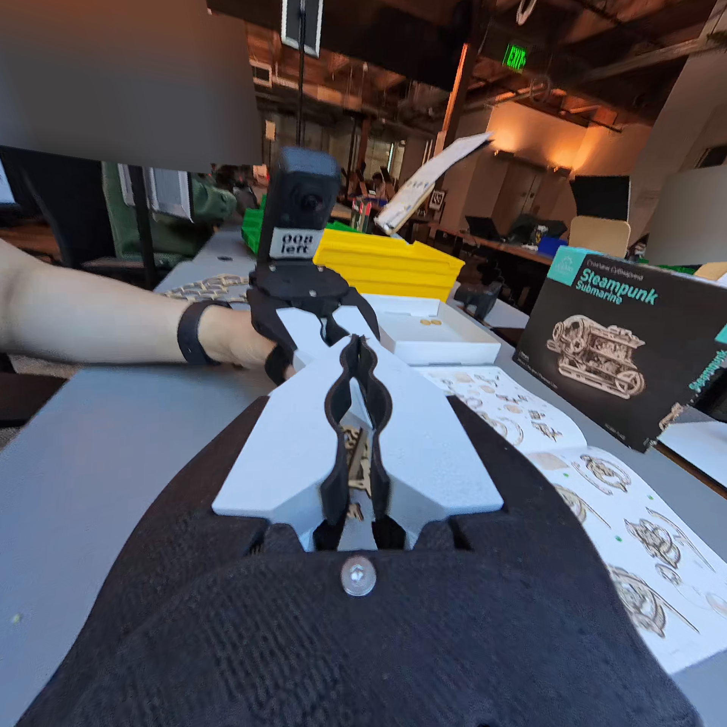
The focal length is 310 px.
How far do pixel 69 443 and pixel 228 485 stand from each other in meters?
0.240

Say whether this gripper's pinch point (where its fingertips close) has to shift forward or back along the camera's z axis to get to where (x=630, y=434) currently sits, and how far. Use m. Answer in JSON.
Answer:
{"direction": "forward", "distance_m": 0.172}

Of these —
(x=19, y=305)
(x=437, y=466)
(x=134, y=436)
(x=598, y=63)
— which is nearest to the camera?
(x=437, y=466)

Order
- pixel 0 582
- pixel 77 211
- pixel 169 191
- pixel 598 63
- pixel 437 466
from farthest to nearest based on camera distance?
pixel 598 63 > pixel 77 211 > pixel 169 191 > pixel 0 582 > pixel 437 466

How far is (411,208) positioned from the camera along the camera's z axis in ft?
3.475

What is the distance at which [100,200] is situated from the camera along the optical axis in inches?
43.70

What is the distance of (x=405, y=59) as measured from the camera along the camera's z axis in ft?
13.500

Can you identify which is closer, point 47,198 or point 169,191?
point 169,191

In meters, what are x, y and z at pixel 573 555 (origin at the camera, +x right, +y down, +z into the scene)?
(0.039, 0.035, 0.056)

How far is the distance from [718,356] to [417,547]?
1.174 ft

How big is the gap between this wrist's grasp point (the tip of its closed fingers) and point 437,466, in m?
0.091

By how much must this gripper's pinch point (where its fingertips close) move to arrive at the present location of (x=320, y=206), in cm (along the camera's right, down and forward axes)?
(-2.9, -9.6, 5.9)

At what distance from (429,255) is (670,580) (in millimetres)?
616

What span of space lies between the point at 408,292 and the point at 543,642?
0.575 meters

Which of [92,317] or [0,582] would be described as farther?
[92,317]

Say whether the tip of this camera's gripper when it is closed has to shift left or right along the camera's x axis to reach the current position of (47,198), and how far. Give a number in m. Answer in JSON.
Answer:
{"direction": "left", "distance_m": 0.929}

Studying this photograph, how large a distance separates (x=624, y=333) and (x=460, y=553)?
382 millimetres

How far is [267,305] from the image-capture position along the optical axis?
0.688ft

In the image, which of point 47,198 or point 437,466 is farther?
point 47,198

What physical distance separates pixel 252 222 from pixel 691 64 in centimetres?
570.6

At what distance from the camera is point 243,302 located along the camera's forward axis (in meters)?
0.499

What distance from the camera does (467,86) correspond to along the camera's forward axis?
14.473 feet

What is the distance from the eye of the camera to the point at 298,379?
10.3 centimetres

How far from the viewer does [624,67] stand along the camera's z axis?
12.926 feet

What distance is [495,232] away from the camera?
2344 millimetres

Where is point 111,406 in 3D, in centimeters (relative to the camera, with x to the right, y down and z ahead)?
(-21.4, 3.7, 25.8)

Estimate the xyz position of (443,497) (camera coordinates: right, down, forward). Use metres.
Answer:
(0.017, 0.029, 0.066)
